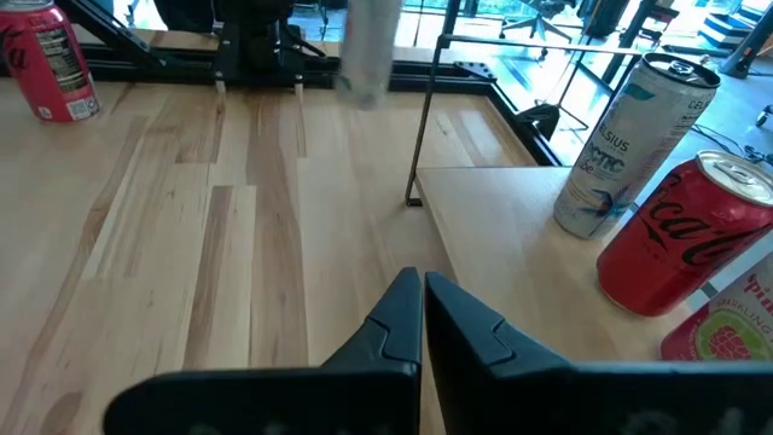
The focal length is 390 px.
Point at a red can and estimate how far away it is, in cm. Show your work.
Pixel: (704, 215)
Endpoints: (653, 192), (715, 269)
Apparent span = sqrt((715 - 653)^2 + (269 - 192)^2) = 99 px
Actual span ≈ 6.4 cm
Distance = focal length * actual span / apparent span = 390 * 6.4 / 99 = 25.2 cm
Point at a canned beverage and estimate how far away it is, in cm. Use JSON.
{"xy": [726, 332], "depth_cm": 23.2}
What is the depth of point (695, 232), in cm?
24.9
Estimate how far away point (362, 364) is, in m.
0.06
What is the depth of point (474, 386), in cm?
6.4
